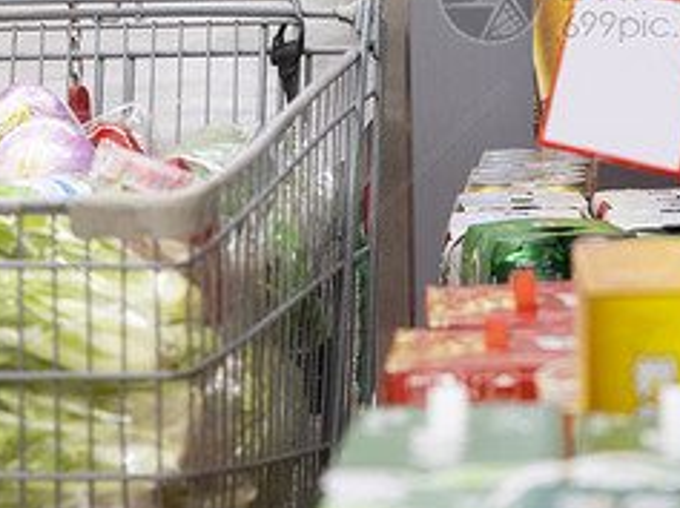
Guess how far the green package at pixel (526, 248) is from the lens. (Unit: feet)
9.6 ft
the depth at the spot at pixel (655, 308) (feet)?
6.2 ft
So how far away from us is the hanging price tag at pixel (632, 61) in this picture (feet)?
8.7 ft
